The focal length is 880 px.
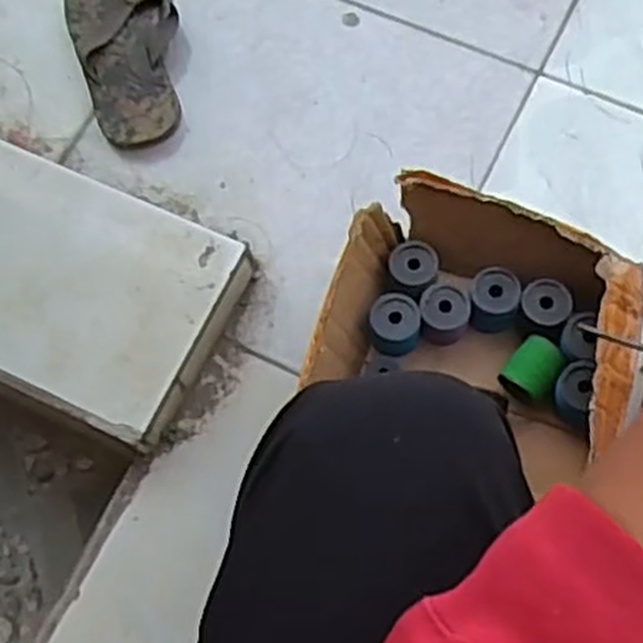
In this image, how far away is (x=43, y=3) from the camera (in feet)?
3.30

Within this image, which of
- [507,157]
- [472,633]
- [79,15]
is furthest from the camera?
[79,15]

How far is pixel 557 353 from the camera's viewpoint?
75.1 cm

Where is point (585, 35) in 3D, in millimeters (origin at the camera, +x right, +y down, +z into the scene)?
(279, -302, 927)

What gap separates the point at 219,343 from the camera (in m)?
0.83

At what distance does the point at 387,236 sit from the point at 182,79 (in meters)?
0.32

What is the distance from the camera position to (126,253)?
826 millimetres

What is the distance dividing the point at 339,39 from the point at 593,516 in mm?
758

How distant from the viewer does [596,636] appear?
283mm

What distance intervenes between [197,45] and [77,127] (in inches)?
6.18

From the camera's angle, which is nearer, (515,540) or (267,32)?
(515,540)

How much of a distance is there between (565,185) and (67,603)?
0.61 m

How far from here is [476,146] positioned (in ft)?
2.92

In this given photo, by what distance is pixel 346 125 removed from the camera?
91.2cm

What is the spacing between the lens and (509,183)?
87.2 cm

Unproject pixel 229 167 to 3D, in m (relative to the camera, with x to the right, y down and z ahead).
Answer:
(-0.093, -0.156, 0.904)

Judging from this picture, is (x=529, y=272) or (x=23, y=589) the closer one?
(x=529, y=272)

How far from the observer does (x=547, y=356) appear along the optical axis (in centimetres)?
75.3

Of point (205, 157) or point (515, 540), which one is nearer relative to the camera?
point (515, 540)

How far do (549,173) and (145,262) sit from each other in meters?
0.41

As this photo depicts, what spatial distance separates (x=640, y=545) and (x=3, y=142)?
78.9 cm

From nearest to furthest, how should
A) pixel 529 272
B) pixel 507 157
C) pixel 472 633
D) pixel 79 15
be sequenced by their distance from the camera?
pixel 472 633, pixel 529 272, pixel 507 157, pixel 79 15

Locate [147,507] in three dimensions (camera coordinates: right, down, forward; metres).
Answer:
(-0.155, 0.167, 0.787)
